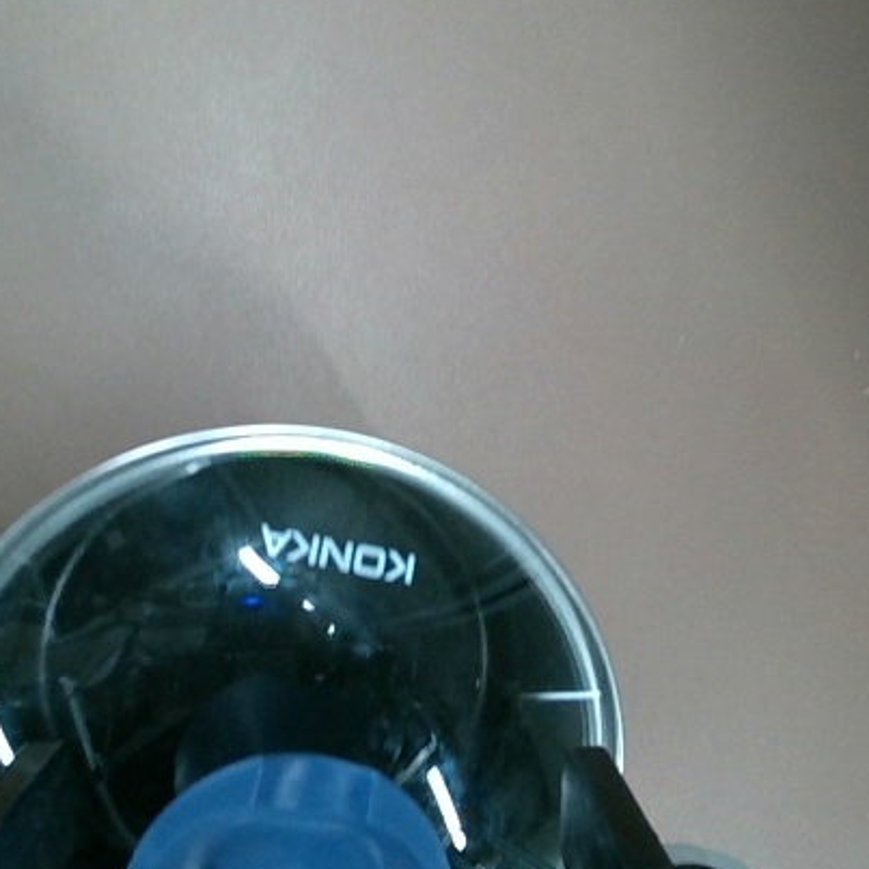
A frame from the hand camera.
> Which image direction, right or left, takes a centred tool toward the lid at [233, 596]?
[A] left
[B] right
A
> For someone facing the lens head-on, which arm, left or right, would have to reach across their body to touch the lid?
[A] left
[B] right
A
